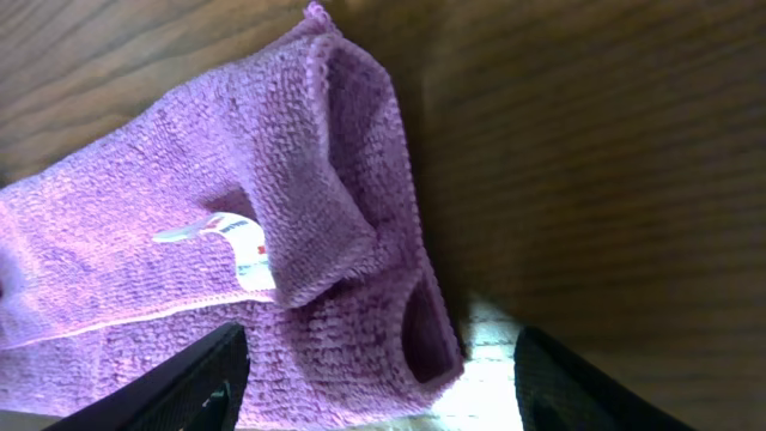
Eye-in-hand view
To tow the purple fabric @ 267,144 toward the nearer side edge of the picture, do you pull it left? yes
Poking the purple fabric @ 267,144 so it moves away from the image's vertical centre line: right or left side? right
